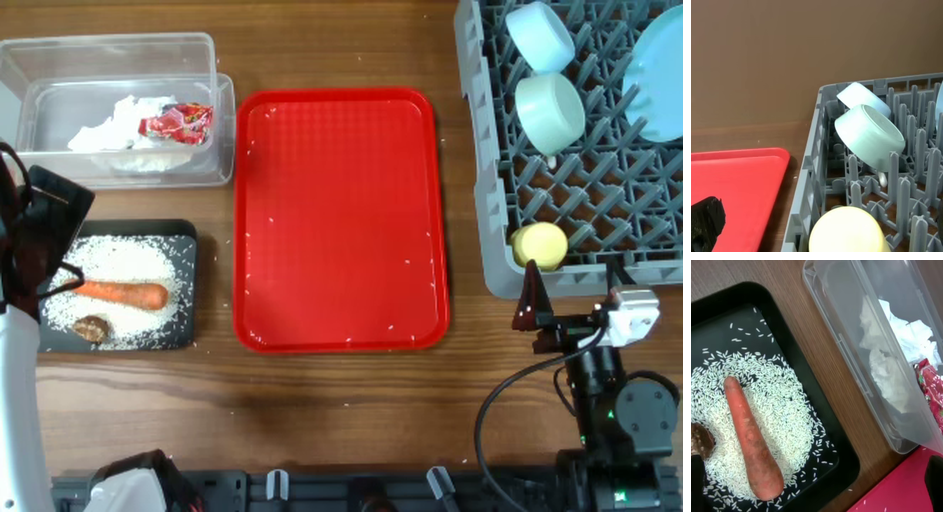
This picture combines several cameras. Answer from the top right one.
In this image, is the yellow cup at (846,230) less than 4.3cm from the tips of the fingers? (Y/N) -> N
